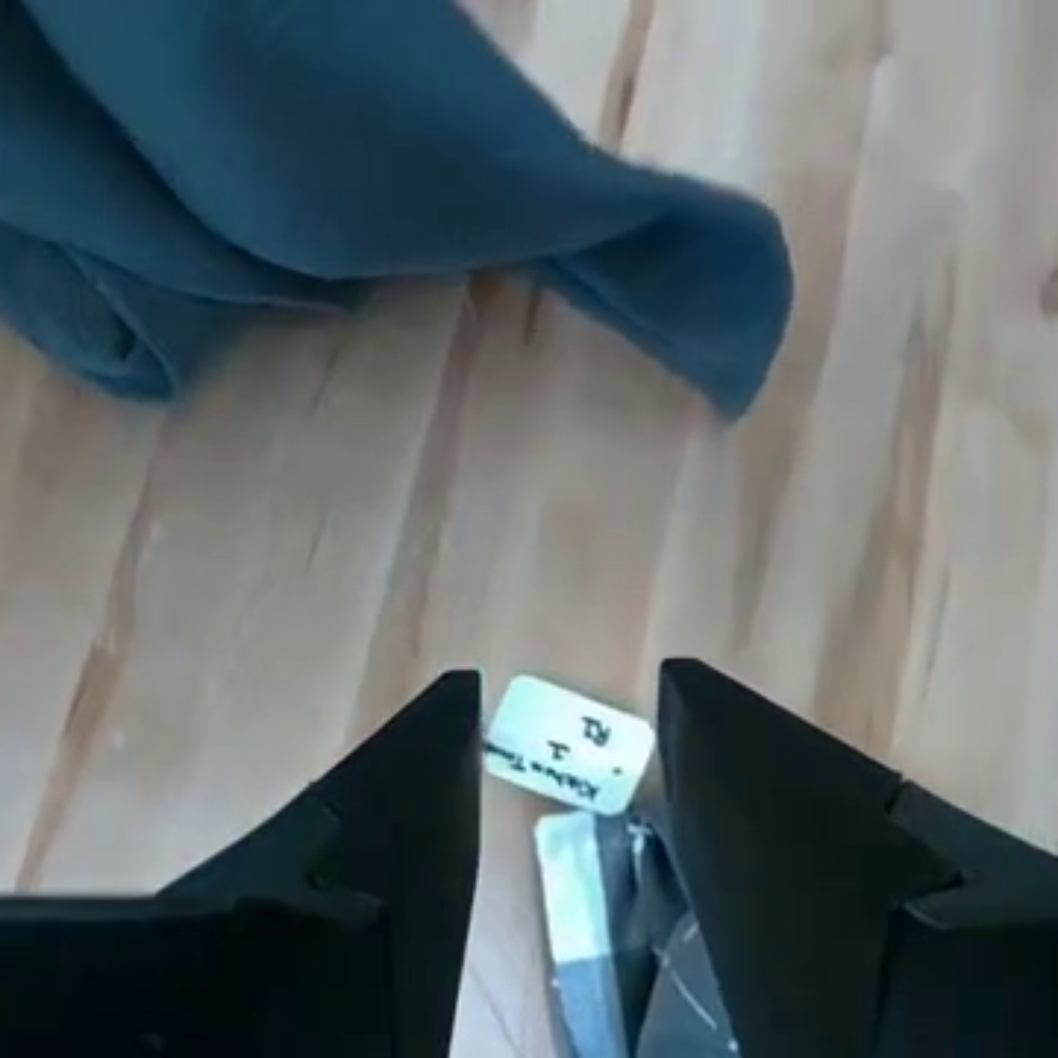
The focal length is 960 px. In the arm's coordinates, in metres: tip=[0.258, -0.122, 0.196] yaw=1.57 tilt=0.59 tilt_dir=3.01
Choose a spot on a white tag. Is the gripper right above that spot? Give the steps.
White tag: at (568, 733)
Going straight down, the gripper lands at: (471, 743)
Error right in the image ≈ 0.030 m
Error up in the image ≈ 0.003 m
Image right, in the arm's axes = (cos(yaw), sin(yaw)) = (cos(1.57), sin(1.57)) = (0.001, 1.000)
Image up, in the arm's axes = (-sin(yaw), cos(yaw)) = (-1.000, 0.001)
Move = error right × image right + error up × image up = 0.030 × (0.001, 1.000) + 0.003 × (-1.000, 0.001) = (-0.003, 0.030) m
Goal = tip + move = (0.258, -0.122) + (-0.003, 0.030) = (0.255, -0.092) m
Length of the move = √((-0.003)² + 0.030²) = 0.030 m
Lined up (within 0.02 m)? 0.030 ≥ 0.02, so no
